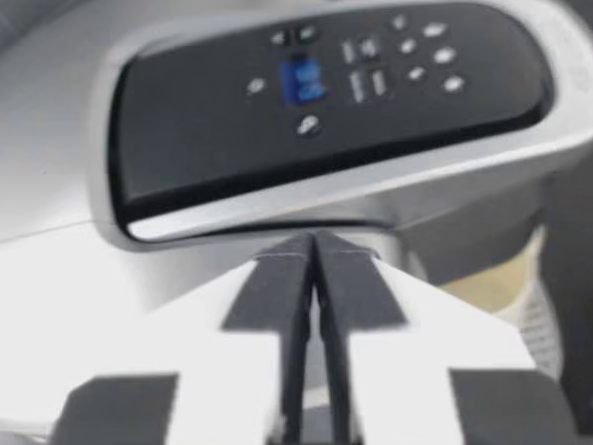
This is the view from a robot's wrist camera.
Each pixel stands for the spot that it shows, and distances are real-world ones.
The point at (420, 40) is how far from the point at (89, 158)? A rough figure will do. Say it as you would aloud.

Six inches

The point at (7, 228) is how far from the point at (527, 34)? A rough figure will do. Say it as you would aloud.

Nine inches

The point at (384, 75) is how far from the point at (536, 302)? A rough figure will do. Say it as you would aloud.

Twelve inches

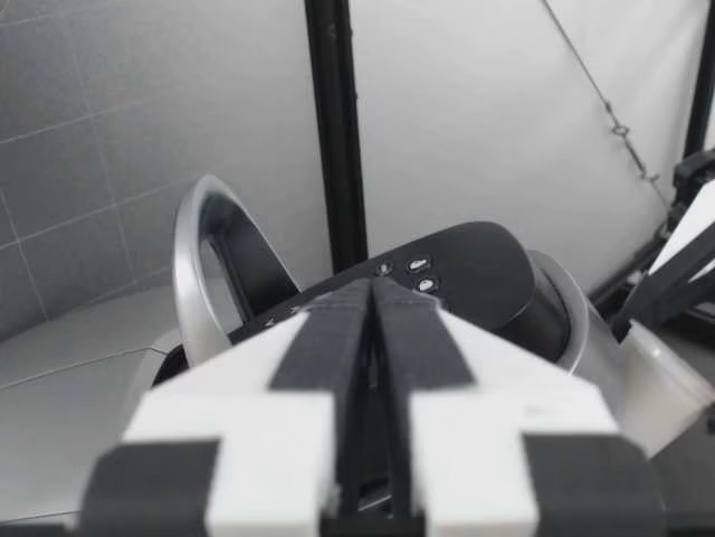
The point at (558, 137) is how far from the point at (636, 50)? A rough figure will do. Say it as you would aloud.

Five inches

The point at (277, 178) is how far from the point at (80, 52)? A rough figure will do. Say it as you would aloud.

Six inches

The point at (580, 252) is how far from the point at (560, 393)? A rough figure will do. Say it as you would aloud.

Twenty-seven inches

